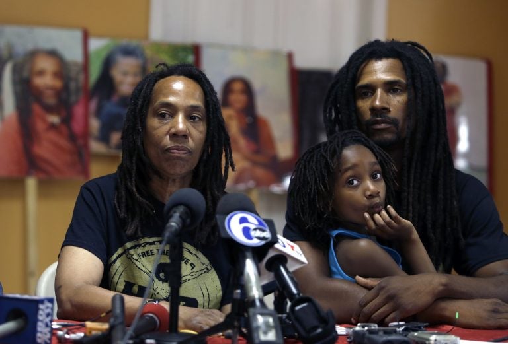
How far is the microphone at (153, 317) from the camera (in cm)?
197.5
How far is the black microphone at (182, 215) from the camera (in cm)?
178.9
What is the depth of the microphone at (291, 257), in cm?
178.1
